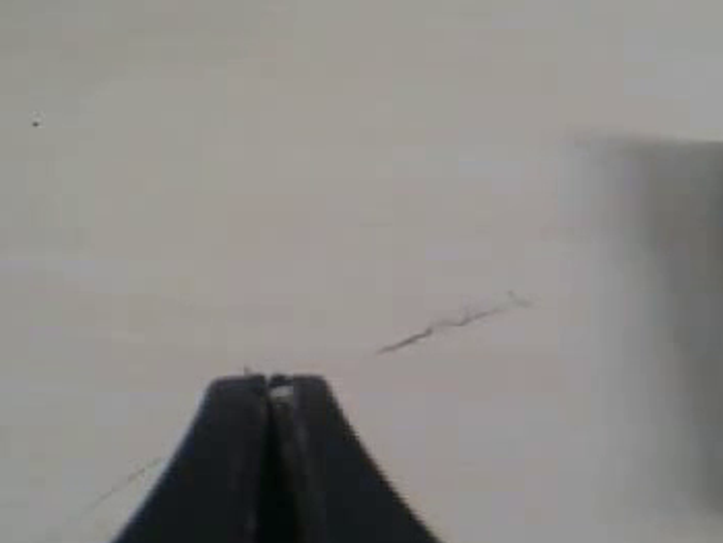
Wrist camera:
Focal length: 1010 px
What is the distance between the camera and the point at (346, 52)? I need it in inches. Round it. 23 inches from the camera.
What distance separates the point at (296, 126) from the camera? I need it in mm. It's about 513 millimetres away.
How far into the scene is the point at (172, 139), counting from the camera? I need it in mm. Roughly 503 millimetres.
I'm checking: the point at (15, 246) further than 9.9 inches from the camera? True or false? true
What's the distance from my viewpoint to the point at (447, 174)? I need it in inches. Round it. 19 inches from the camera.
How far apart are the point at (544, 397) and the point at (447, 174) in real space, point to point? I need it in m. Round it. Somewhere around 0.14 metres.
